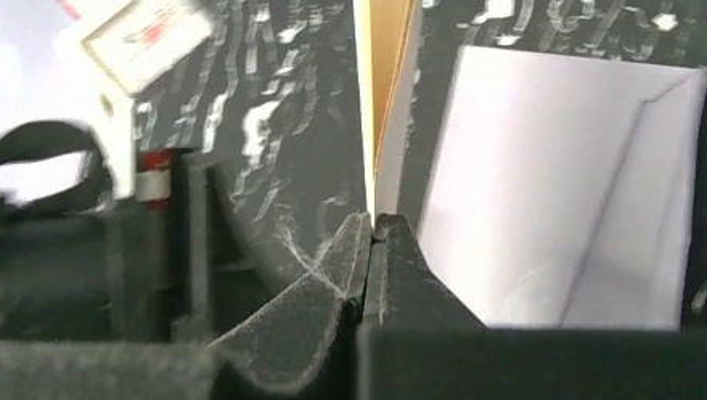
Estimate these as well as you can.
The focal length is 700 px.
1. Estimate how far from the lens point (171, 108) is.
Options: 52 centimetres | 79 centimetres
52 centimetres
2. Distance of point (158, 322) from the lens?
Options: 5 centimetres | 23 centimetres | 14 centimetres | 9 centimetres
23 centimetres
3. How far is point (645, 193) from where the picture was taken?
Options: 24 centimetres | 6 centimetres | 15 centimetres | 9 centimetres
24 centimetres
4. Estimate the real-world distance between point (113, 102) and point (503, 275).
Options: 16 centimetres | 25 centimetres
16 centimetres
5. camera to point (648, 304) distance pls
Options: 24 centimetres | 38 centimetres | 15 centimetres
24 centimetres
